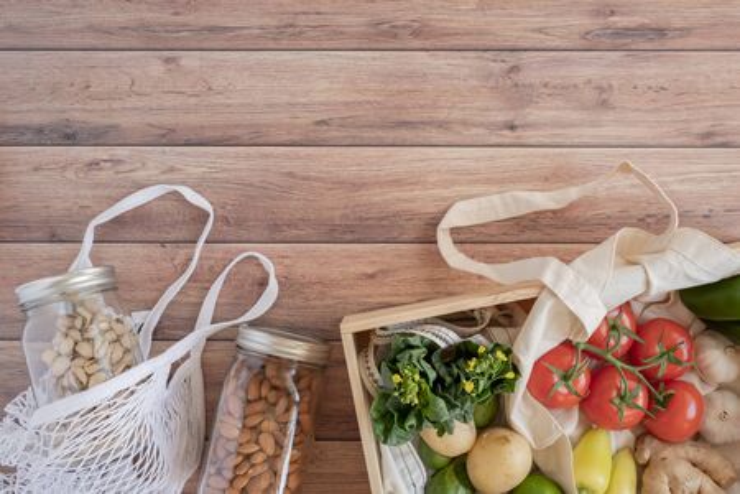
Q: How long is it, the metal jar lid at column 64, row 287 (centimeters)? Just the number.
A: 9.0
Q: How wide is the red tomato at column 559, row 377 where the fingers would close on it (centimeters)? Just the number.
A: 5.9
Q: Hey, how wide's the glass jar at column 76, row 333 (centimeters)? Just the number.
A: 10.4
Q: I'd like the distance from the camera to the red tomato at column 559, row 377. Report lengths in centimeters. Just the number.
A: 105.9
